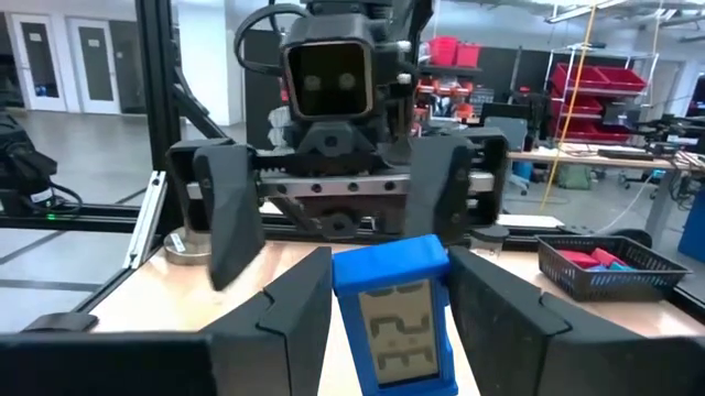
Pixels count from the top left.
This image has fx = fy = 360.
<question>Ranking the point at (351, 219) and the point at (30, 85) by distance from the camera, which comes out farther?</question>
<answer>the point at (30, 85)</answer>
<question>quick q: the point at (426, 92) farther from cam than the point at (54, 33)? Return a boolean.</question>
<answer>false</answer>
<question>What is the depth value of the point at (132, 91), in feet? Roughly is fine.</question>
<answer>15 ft</answer>
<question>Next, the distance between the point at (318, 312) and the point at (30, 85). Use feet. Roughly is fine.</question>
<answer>19 ft</answer>
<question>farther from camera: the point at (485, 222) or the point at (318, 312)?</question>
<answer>the point at (485, 222)</answer>
